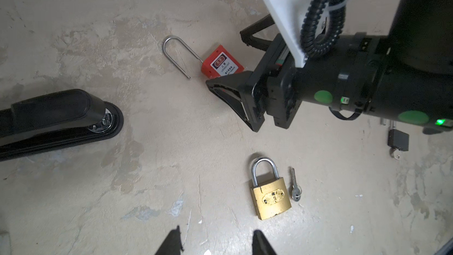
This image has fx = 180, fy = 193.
Question: If this scene were split into depth-ordered layers for compositing, would the layer for the black stapler sit above the layer for the small black padlock at (397,139)?
Answer: yes

Question: Would a rightward swipe starting at the small black padlock at (397,139), as seen by the camera, head toward the black stapler?
Answer: no

Question: If the brass padlock at (270,199) had been mistakenly moved to exactly where the small black padlock at (397,139) is, which way would it need to go back in the image, left or right?
Answer: left

Question: Suppose this picture is shown in a mirrored, selfie-style preview. Does the black stapler appear on the right or left side of the brass padlock at (270,199)?
Answer: right

Question: Which of the small silver key at (295,187) or the black stapler could the wrist camera touch with a shorter straight move?
Answer: the black stapler

Question: Compared with the black stapler, does the red padlock at (222,63) have more room between it and the photo's top edge?
Answer: no

